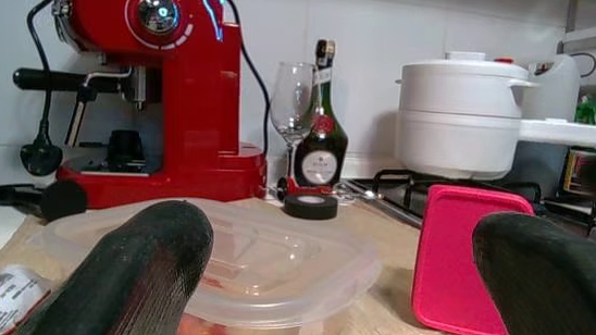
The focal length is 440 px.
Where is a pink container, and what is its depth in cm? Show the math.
Location: (450, 301)
Edge pixels: (454, 333), (482, 190)
Size in the image = sqrt((482 - 454)^2 + (333 - 190)^2) = 146 px
True size ≈ 9.8 cm
Depth = focal length * true size / size in the image = 440 * 9.8 / 146 = 29.5 cm
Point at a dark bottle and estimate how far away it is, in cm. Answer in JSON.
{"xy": [320, 154], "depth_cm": 72.5}
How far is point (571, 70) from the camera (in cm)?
77.2
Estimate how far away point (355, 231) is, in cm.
53.5
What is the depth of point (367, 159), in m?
0.902
